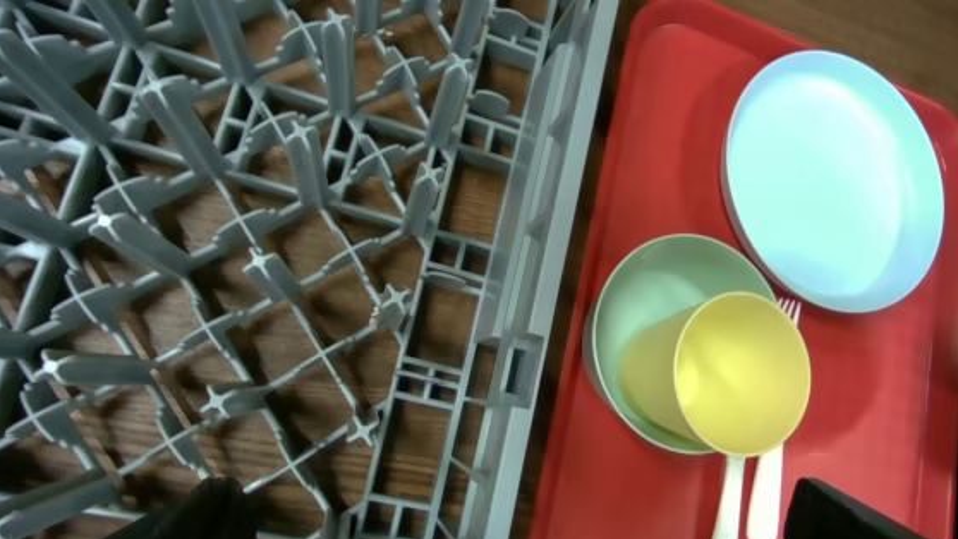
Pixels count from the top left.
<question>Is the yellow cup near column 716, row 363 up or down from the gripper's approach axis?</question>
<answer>down</answer>
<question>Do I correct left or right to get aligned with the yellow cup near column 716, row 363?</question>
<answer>right</answer>
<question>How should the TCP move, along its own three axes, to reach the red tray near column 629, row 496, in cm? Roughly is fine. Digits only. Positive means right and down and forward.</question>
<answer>[6, 17, 18]</answer>
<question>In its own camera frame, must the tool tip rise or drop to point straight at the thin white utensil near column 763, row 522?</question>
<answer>down</answer>
